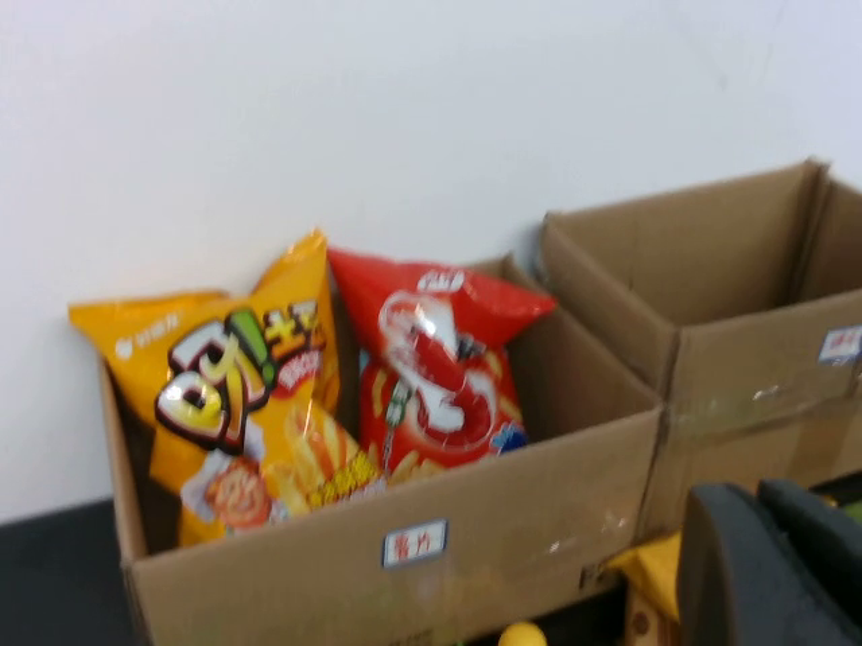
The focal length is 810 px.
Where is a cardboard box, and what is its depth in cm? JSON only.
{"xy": [719, 288], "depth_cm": 75.8}
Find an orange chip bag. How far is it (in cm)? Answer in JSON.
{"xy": [220, 370], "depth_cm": 50.9}
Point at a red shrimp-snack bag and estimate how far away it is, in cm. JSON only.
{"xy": [435, 323], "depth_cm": 55.0}
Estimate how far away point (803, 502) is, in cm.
10.2
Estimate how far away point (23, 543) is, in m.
0.589
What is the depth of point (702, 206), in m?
0.696
